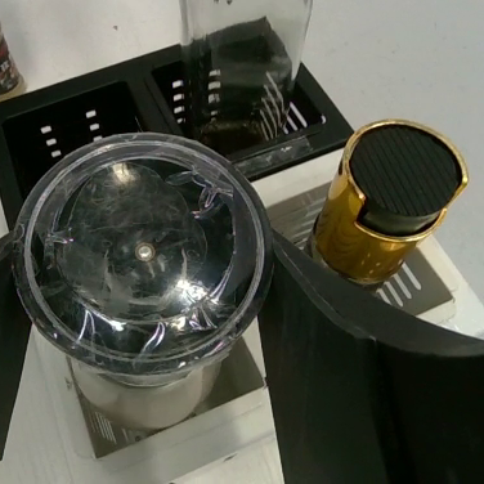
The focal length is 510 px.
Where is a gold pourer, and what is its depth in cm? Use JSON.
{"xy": [398, 180], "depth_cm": 17.9}
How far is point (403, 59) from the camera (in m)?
0.472
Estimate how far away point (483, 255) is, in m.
0.366
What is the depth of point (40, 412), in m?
0.325
